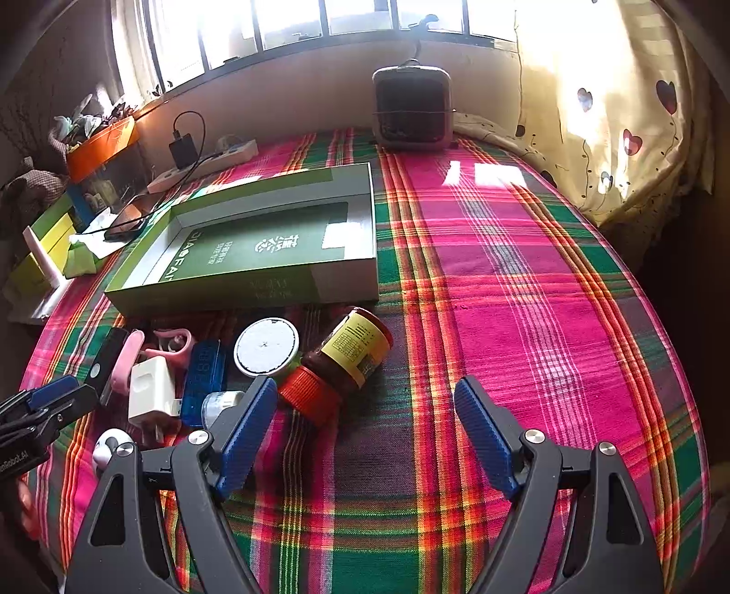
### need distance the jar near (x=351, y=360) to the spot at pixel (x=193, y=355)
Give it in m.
Estimated: 0.101 m.

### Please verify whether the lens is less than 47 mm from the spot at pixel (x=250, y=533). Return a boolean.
False

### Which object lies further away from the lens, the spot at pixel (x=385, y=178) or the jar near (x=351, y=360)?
That would be the spot at pixel (x=385, y=178).

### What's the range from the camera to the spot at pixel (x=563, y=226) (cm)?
It's about 21.9 cm away.

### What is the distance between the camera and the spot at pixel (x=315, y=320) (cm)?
Estimated at 17.5 cm.

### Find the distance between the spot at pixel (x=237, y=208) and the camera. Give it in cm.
It's 27.6 cm away.

